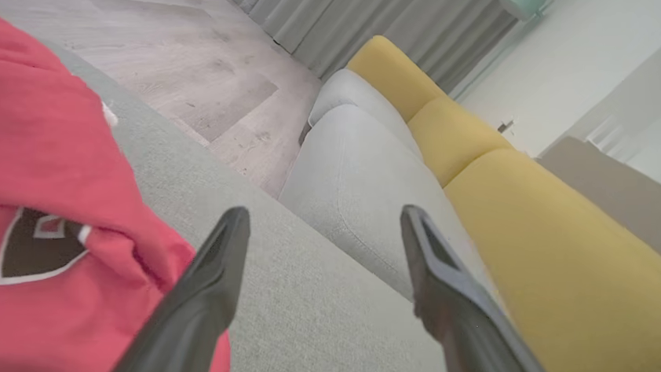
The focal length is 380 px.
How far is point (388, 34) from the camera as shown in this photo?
11.291 feet

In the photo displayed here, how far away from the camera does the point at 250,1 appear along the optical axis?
337.9 cm

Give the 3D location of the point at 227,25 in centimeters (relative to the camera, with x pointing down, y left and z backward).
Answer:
(-108.4, 69.8, -257.1)

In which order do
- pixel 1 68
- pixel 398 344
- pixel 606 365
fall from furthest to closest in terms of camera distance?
pixel 606 365
pixel 398 344
pixel 1 68

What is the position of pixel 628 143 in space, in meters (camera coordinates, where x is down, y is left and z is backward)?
(-0.196, -1.372, -1.756)

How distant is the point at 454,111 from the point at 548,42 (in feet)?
3.251

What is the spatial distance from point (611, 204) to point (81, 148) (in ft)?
5.326

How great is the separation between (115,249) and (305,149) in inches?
44.17

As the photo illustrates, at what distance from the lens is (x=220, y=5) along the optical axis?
2.869 metres

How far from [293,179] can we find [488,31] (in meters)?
3.144

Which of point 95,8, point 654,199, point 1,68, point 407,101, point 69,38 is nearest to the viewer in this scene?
point 1,68

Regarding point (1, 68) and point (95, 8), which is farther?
point (95, 8)

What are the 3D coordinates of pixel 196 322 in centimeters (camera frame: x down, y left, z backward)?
(2.5, 2.5, -7.0)

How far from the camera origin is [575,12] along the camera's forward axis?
8.452ft

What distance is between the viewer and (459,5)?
10.947ft

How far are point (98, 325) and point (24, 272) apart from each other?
3.4 cm

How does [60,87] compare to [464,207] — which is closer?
[60,87]

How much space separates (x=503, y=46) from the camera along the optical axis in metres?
3.284

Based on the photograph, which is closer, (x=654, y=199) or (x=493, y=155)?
(x=654, y=199)

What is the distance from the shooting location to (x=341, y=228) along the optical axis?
642 millimetres

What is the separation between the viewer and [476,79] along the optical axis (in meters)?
3.262

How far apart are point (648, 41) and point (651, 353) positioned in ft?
5.592

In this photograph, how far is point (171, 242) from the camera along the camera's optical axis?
0.231m
